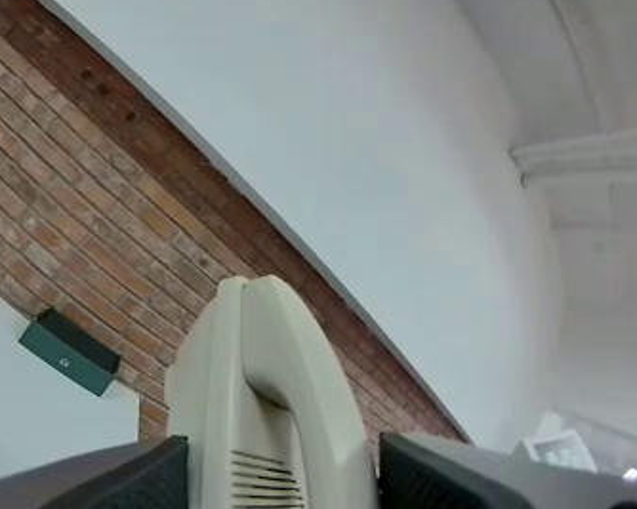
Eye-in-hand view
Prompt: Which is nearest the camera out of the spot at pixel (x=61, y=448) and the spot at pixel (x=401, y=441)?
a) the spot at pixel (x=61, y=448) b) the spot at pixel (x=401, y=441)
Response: b

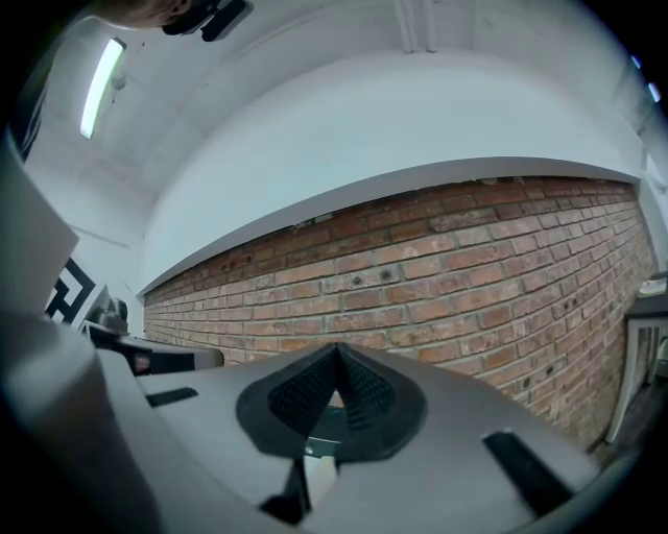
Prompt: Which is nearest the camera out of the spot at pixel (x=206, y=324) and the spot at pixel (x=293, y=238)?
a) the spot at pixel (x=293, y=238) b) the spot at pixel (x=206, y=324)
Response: a

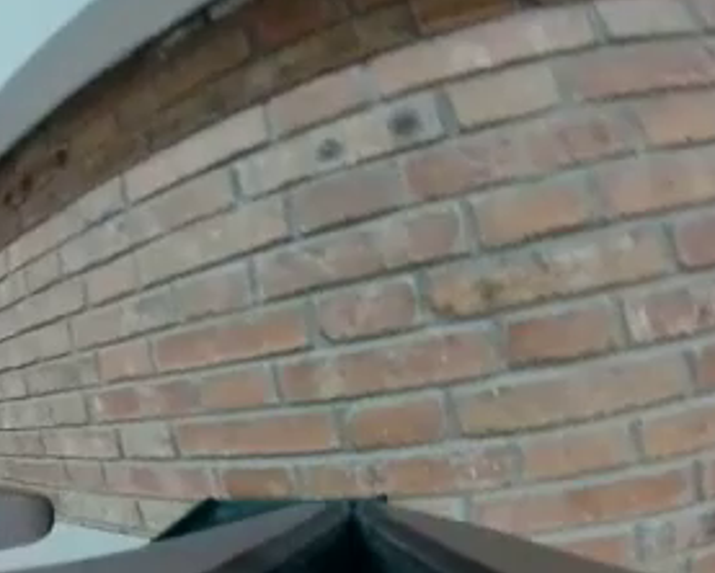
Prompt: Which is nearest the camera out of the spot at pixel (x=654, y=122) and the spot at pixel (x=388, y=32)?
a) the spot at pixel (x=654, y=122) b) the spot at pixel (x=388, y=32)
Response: a

